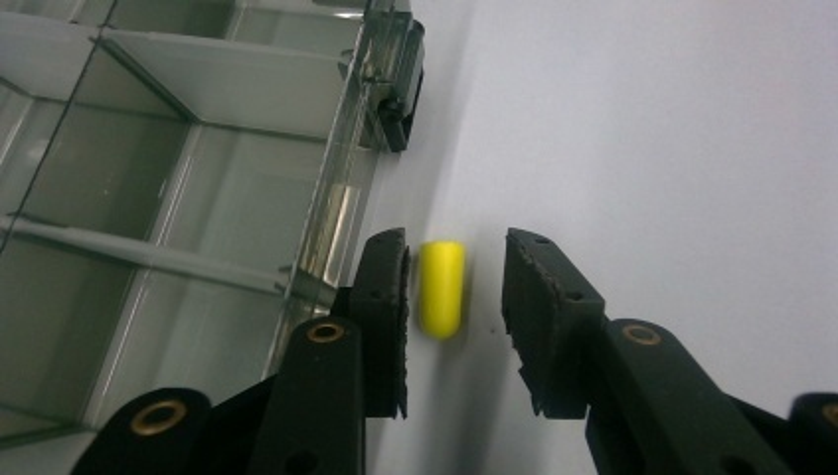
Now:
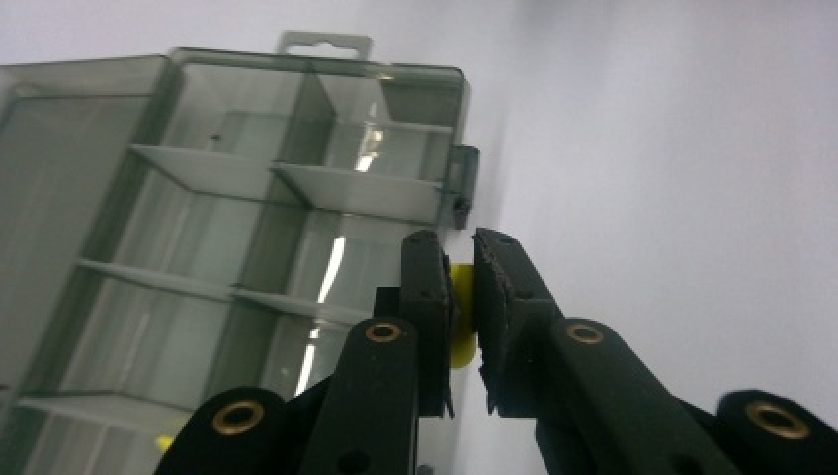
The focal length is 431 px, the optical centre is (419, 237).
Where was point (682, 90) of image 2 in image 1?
out of view
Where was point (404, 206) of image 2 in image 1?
[313, 113]
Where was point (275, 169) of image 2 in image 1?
[96, 37]
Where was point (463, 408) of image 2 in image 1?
hidden
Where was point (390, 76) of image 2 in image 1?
out of view
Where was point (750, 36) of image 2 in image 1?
out of view
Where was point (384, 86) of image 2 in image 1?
out of view
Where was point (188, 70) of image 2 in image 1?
out of view
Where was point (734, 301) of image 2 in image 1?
[787, 262]
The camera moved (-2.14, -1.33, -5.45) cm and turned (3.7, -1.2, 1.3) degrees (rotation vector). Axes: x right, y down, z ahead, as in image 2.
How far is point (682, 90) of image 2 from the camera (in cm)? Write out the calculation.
Match in image 1: out of view, so can't triangulate
Depth ≈ 19.8 cm
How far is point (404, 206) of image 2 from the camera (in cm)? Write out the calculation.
Match in image 1: (313, 113)
Lens distortion: small
With the camera's turn undone = (313, 113) rotated by (-3.7, 1.2, -1.3) degrees = (322, 145)
Parallax in x = 322 − 404 = -82 px
Pixels from centre = 322 − 419 = -97 px
Depth = (focal length × move right − pixels from centre × move ahead) / parallax = (431 × (-2.14) − (-97) × (-5.45)) / (-82) = (-922.34 − 528.65) / (-82) = -1450.99 / (-82) = 17.7 cm
